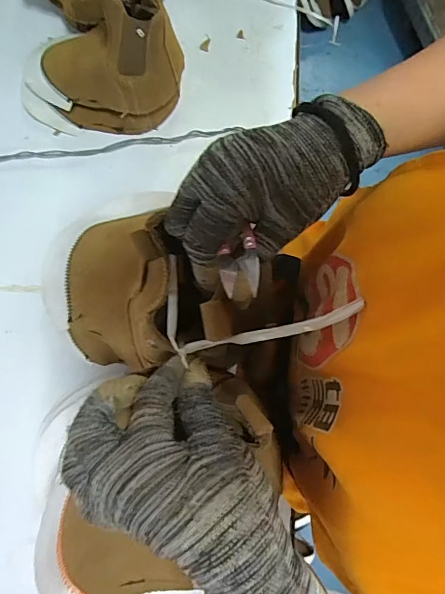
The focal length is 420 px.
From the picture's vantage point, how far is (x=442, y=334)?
0.198 meters

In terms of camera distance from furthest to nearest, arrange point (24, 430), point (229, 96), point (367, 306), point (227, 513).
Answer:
point (229, 96)
point (24, 430)
point (367, 306)
point (227, 513)

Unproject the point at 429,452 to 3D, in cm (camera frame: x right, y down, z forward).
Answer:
(9.6, 7.2, 19.4)

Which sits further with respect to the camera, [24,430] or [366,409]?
[24,430]

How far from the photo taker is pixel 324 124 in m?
0.253

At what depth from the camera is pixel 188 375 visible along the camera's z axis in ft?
0.861

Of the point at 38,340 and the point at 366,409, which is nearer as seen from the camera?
the point at 366,409

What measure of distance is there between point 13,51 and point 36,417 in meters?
0.596

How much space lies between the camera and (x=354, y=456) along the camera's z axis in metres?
0.229

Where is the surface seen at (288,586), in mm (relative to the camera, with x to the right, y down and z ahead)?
(34, 146, 213)

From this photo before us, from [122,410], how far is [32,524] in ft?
1.493

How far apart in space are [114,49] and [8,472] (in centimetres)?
60.3

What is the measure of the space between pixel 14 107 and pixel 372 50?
143.1cm

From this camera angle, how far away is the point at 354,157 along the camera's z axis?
0.849ft

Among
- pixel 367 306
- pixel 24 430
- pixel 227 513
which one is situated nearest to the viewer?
pixel 227 513

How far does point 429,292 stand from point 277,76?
0.602m

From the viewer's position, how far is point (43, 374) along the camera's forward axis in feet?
2.032

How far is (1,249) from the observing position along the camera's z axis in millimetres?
642

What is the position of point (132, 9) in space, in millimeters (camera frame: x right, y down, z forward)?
(-121, -388, 561)

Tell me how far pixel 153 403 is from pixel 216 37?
669mm

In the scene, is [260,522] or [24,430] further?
[24,430]

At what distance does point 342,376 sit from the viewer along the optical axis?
0.836 ft

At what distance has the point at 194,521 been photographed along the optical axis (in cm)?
20.9
